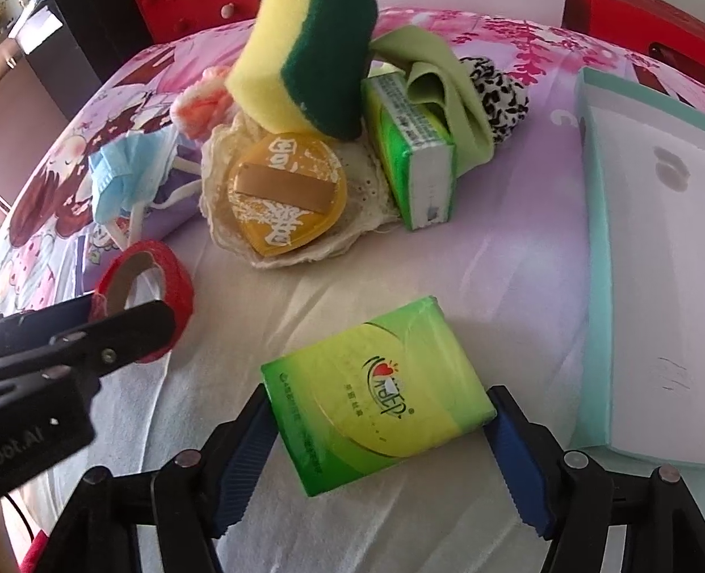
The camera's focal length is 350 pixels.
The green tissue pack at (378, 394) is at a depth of 100mm.
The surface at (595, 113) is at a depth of 174mm.
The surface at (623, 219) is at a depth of 135mm.
